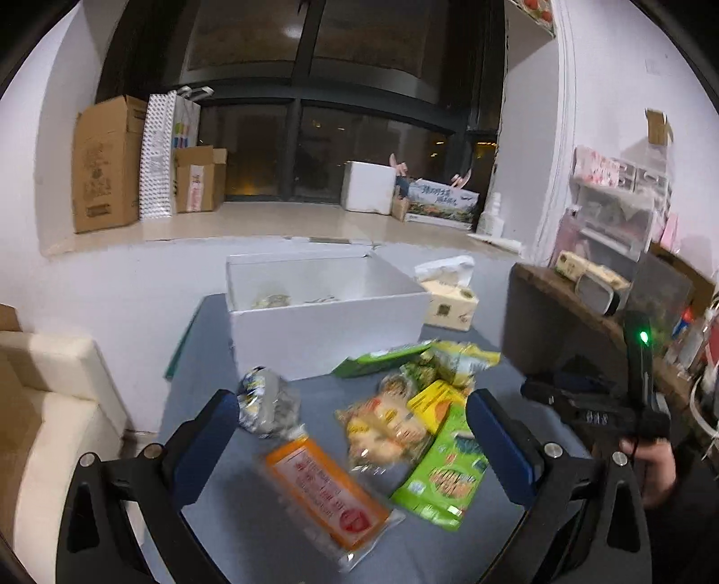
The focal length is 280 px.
The distance between the lens and the silver bag at pixel (268,400) is 0.275 metres.
The camera sees the tissue box at pixel (450,301) at a depth of 0.526 metres.
Going straight from the dark wooden cabinet at pixel (561,332) to the green pack at pixel (443,476) covers 1.186 metres.
The orange pack at pixel (326,483) lies at a distance from the white box at pixel (323,310) of about 0.196 metres.
